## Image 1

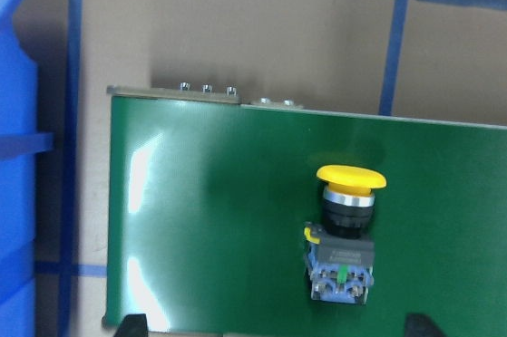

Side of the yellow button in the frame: right.
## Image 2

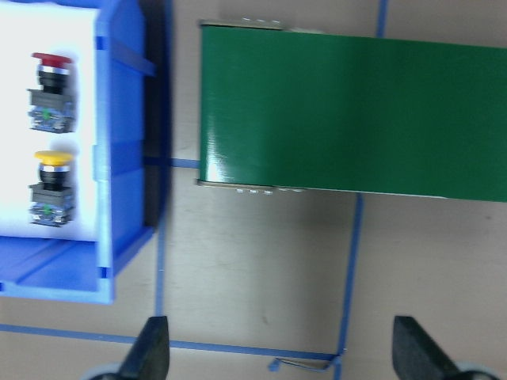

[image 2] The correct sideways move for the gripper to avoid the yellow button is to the right.
